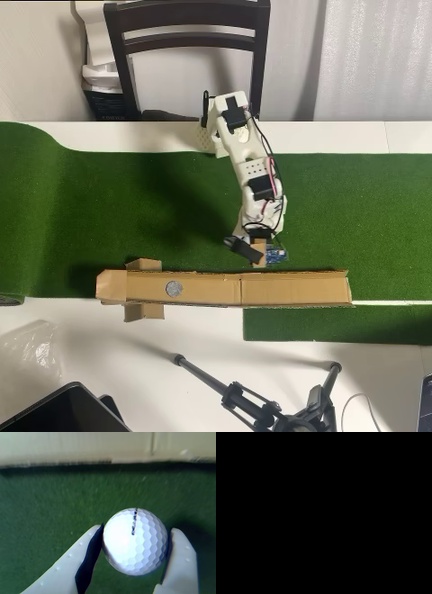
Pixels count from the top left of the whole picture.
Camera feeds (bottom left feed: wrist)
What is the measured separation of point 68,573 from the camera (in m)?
0.065
